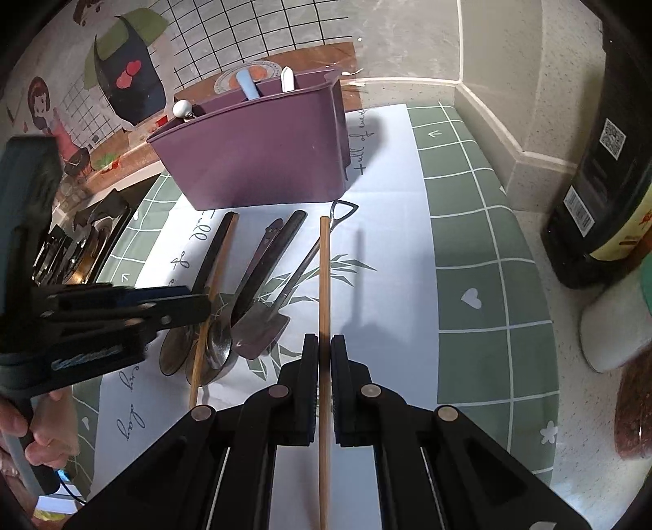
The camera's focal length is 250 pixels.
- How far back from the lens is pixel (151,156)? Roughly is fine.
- Roughly 40 centimeters from the viewpoint.
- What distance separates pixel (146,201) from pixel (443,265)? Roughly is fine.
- ~38 centimeters
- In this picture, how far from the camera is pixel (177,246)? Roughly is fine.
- About 24 centimeters from the camera.
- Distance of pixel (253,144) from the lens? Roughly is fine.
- About 18 centimeters from the camera.
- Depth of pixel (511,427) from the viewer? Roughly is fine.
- Around 9 centimeters.
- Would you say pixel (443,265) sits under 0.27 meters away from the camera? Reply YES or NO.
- YES
